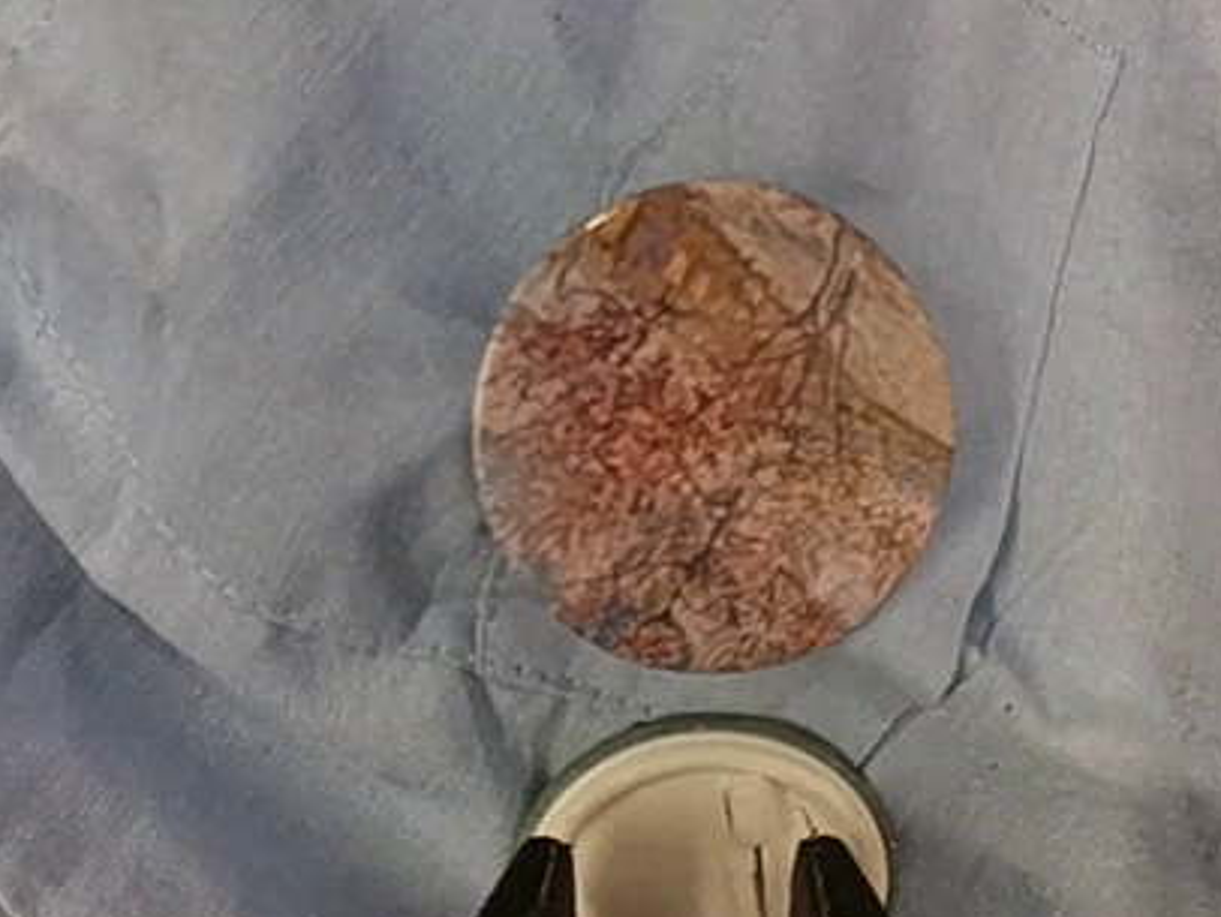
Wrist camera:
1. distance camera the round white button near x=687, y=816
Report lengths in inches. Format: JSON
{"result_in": 4.1}
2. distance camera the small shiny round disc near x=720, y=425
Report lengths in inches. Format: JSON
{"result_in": 3.5}
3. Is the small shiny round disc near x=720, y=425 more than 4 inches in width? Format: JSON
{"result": false}
